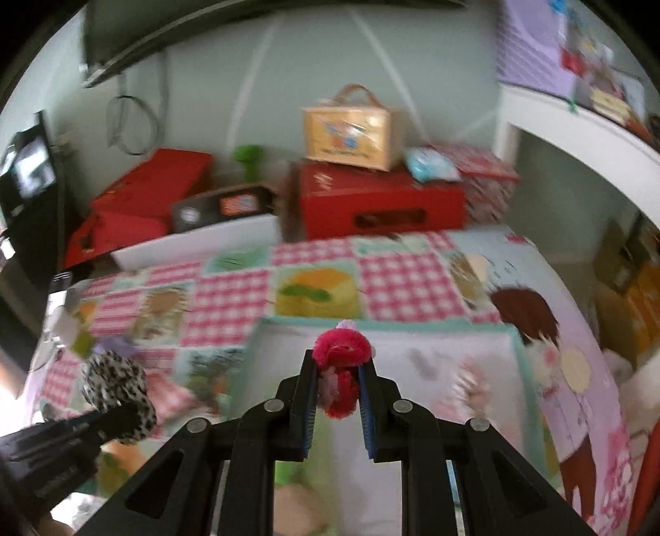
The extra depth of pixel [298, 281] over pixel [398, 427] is 0.268 m.
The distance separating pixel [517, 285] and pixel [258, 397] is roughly 0.366 m.
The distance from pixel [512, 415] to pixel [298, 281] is 0.308 m.
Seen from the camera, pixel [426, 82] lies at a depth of 0.459 m.
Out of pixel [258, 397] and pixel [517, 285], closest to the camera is pixel [258, 397].
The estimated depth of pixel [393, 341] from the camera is 0.261 m.
